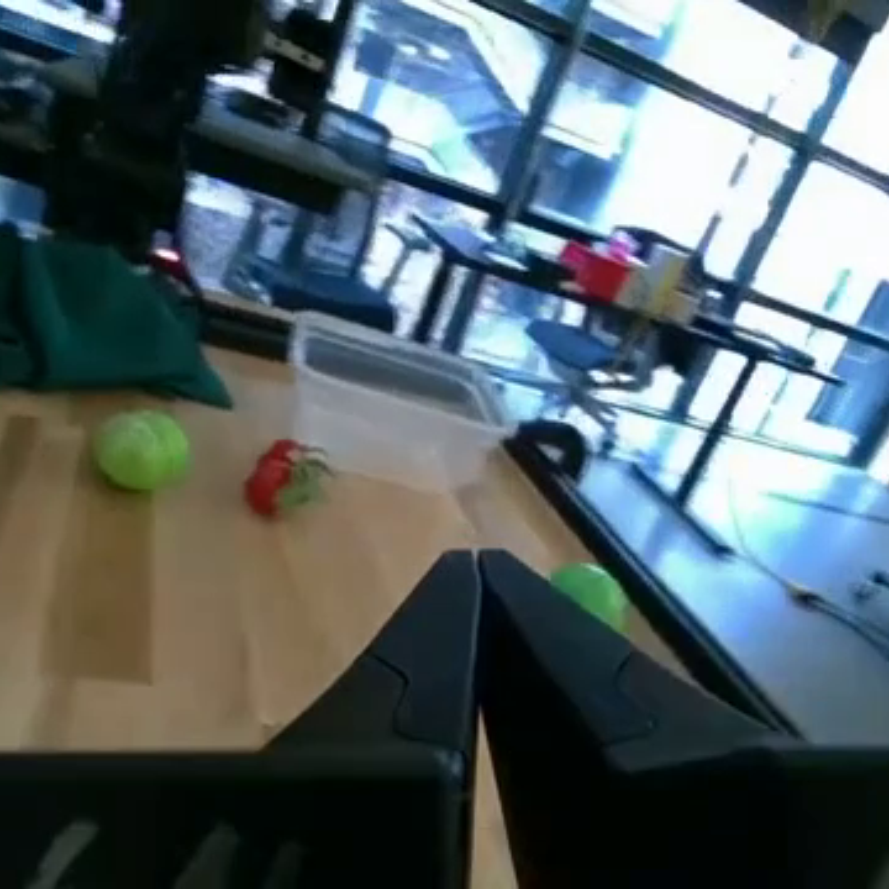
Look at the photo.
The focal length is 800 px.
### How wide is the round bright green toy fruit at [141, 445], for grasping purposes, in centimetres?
5.1 centimetres

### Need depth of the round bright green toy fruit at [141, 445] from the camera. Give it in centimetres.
44.9 centimetres

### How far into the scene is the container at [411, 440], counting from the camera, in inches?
23.9 inches

